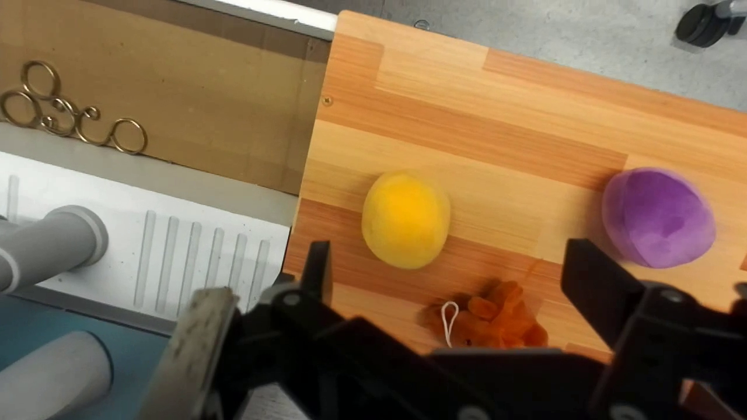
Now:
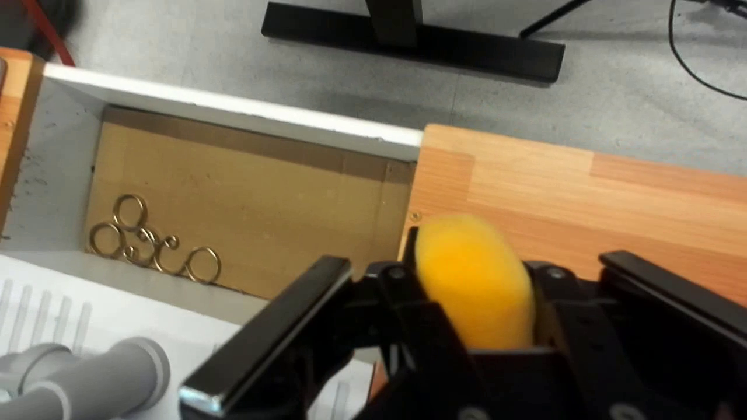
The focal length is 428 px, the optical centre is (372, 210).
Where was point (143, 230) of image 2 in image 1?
[59, 100]
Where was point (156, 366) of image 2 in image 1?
[93, 230]
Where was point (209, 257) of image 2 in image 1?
[134, 129]
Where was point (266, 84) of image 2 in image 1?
out of view
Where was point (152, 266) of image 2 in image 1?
[74, 136]
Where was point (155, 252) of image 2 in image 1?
[76, 122]
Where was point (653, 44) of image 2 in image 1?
out of view
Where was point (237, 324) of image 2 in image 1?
[168, 195]
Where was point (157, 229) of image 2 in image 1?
[74, 99]
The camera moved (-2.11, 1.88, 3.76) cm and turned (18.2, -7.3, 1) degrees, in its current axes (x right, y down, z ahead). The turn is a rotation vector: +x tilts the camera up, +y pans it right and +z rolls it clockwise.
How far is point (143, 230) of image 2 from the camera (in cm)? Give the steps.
In image 1: (59, 100)
Lens distortion: small
Without the rotation = (59, 100) rotated by (-18.2, 7.3, -1) degrees = (142, 246)
Shift in y = 246 - 230 = 16 px
Pixels from centre = 246 - 210 = 36 px
Depth = (focal length × move down - pixels from centre × move ahead) / shift = (428 × 1.88 - 36 × 3.76) / 16 = (804.64 - 135.36) / 16 = 669.28 / 16 = 41.8 cm
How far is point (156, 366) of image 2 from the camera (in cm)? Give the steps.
In image 1: (93, 230)
Lens distortion: small
Without the rotation = (93, 230) rotated by (-18.2, 7.3, -1) degrees = (151, 371)
Shift in x = 151 - 156 = -5 px, too small to triangulate
Estimated depth ≈ 30.4 cm
